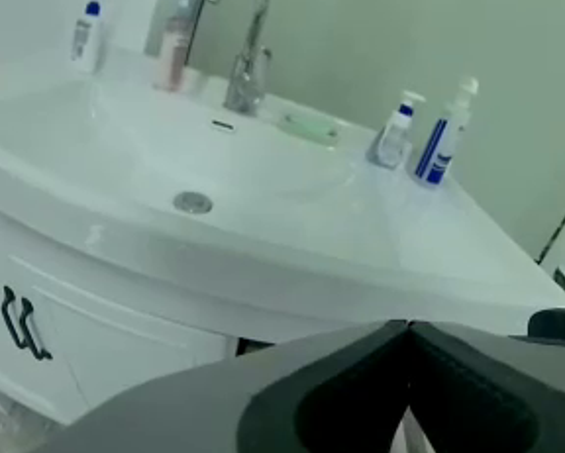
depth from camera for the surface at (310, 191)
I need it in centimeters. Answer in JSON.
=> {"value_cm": 56.3}
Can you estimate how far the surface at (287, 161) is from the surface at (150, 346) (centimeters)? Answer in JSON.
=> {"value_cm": 36.8}
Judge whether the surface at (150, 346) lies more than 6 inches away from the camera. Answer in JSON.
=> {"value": true}
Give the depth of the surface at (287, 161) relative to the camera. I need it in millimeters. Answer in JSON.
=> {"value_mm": 564}
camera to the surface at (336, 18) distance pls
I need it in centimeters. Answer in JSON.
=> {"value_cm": 67.3}
